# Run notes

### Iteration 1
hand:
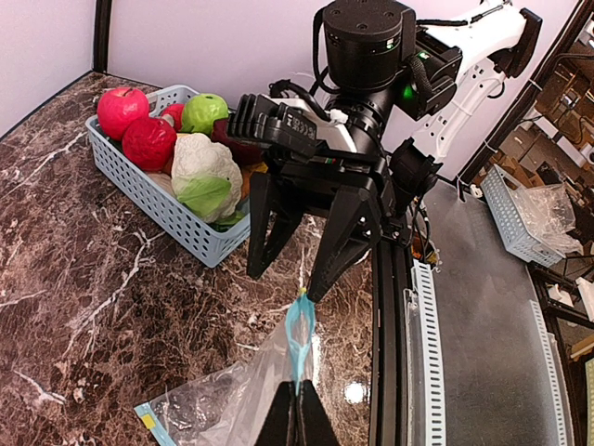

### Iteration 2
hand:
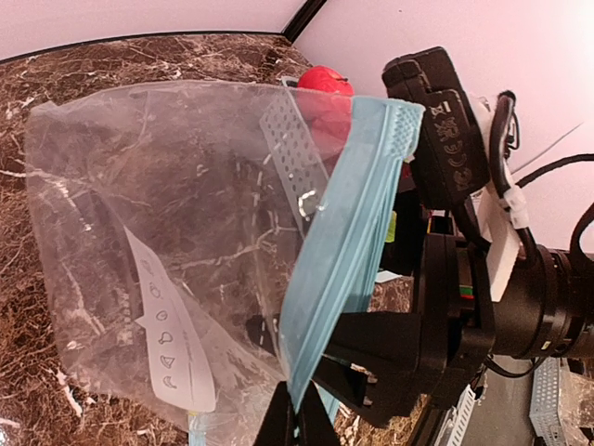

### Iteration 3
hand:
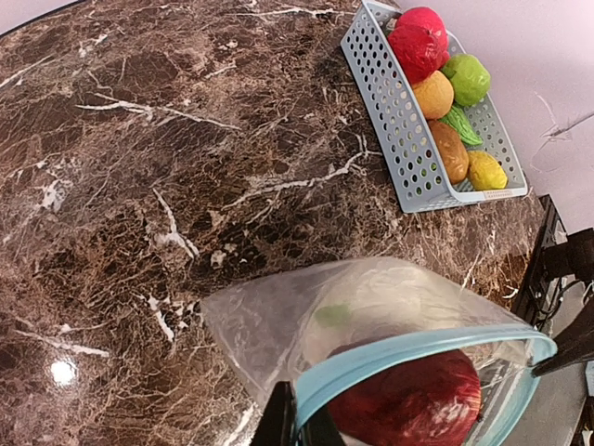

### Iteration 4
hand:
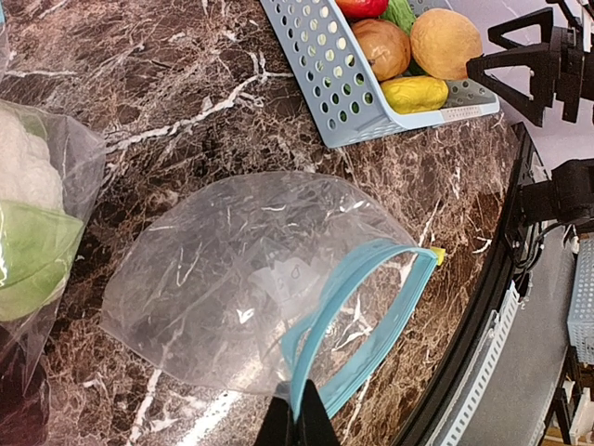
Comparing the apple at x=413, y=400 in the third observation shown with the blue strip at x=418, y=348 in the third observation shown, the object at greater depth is the apple.
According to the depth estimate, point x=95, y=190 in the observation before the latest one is 23.9 centimeters from the camera.
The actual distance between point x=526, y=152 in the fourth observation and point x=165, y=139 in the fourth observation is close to 62.5 centimeters.
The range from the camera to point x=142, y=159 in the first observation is 35.9 centimeters.
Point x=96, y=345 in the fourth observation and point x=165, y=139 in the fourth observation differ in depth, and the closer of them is point x=96, y=345 in the fourth observation.
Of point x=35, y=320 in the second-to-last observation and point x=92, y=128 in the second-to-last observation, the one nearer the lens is point x=35, y=320 in the second-to-last observation.
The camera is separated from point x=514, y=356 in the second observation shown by 11.5 centimeters.
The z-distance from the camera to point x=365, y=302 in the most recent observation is 25.0 centimeters.
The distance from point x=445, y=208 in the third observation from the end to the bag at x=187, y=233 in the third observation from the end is 23.3 centimeters.
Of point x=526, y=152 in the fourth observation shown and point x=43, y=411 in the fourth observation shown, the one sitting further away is point x=526, y=152 in the fourth observation shown.
